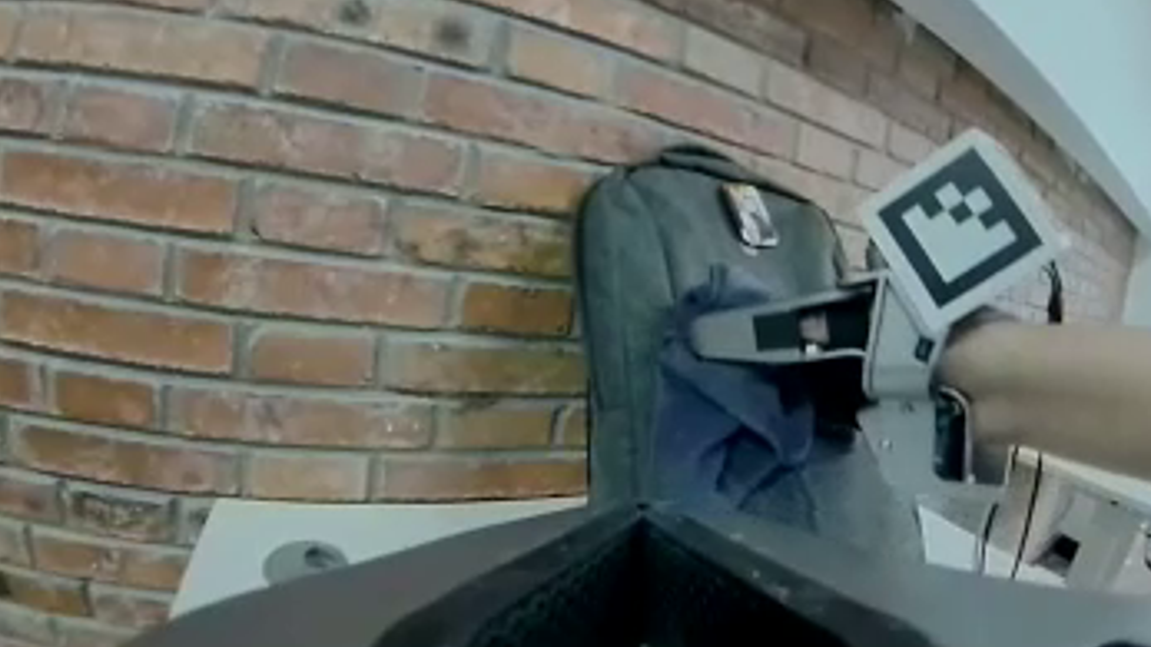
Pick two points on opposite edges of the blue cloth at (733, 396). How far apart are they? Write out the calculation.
Real size ≈ 8.3 cm
Opposite edges: (658, 396), (804, 396)
Size in the image = 804 - 658 = 146 px
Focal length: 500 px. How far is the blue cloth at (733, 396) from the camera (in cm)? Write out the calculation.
Distance = focal length * real size / size in the image = 500 * 8.3 / 146 = 28.4 cm
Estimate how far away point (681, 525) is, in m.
0.10
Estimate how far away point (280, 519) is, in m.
0.36
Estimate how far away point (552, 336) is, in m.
0.48
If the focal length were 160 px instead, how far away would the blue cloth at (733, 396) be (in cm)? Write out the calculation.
Distance = focal length * real size / size in the image = 160 * 8.3 / 146 = 9.1 cm
